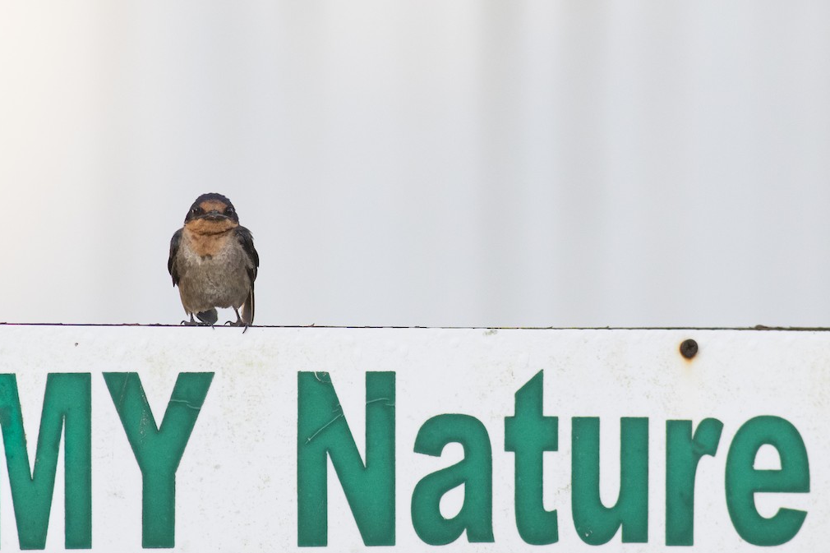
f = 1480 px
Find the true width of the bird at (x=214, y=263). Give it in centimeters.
6.9 cm
